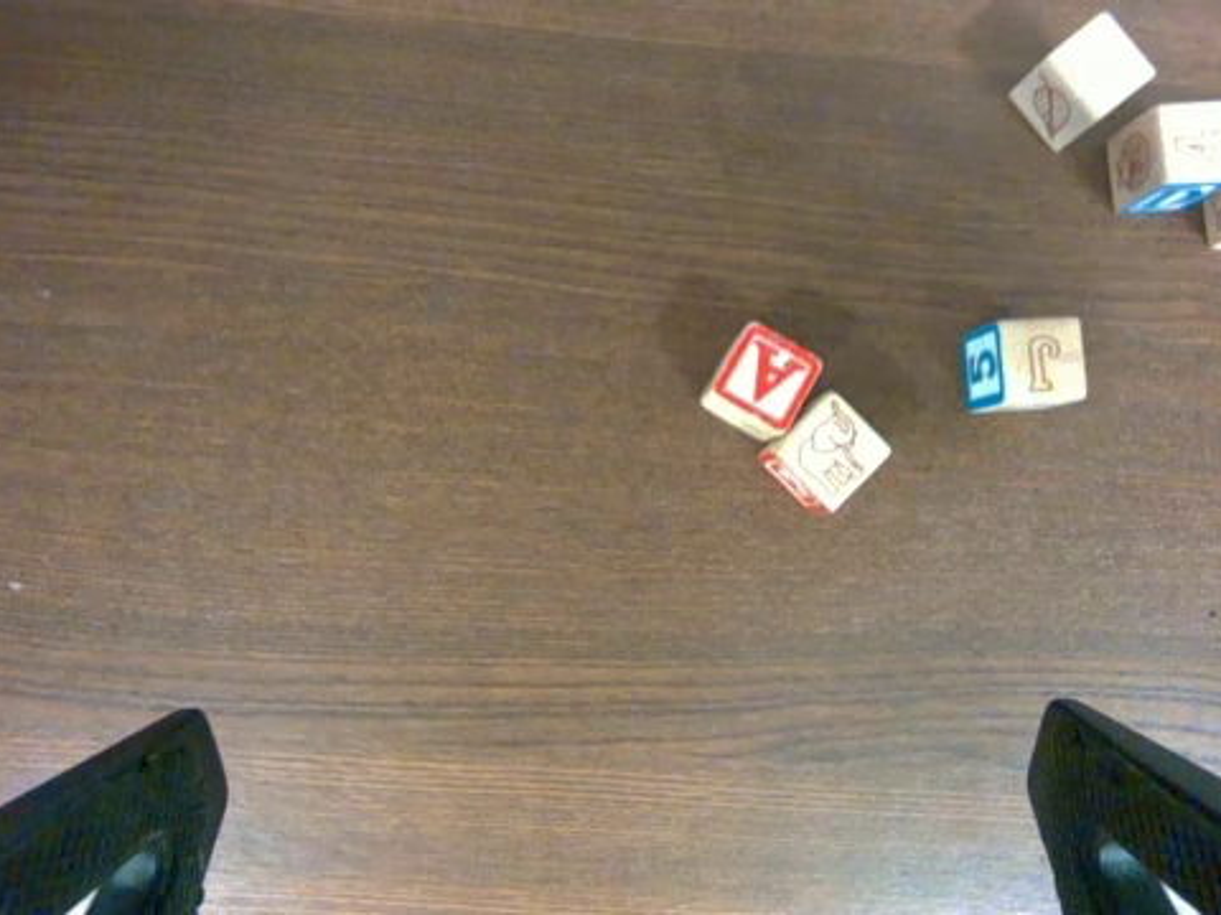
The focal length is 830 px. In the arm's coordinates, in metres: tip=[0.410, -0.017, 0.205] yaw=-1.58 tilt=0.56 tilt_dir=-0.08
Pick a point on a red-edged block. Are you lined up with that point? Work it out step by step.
Red-edged block: at (759, 392)
Spot straight below the gripper: (604, 609)
Gap right in the image ≈ 0.052 m
Gap up in the image ≈ 0.076 m
Image right, in the arm's axes = (cos(yaw), sin(yaw)) = (cos(-1.58), sin(-1.58)) = (-0.009, -1.000)
Image up, in the arm's axes = (-sin(yaw), cos(yaw)) = (1.000, -0.009)
Move = gap right · image right + gap up · image up = 0.052 · (-0.009, -1.000) + 0.076 · (1.000, -0.009) = (0.076, -0.053) m
Target = tip + move = (0.410, -0.017) + (0.076, -0.053) = (0.486, -0.070) m
Length of the move = √(0.076² + (-0.053)²) = 0.093 m
Lined up (within 0.02 m)? 0.093 ≥ 0.02, so no
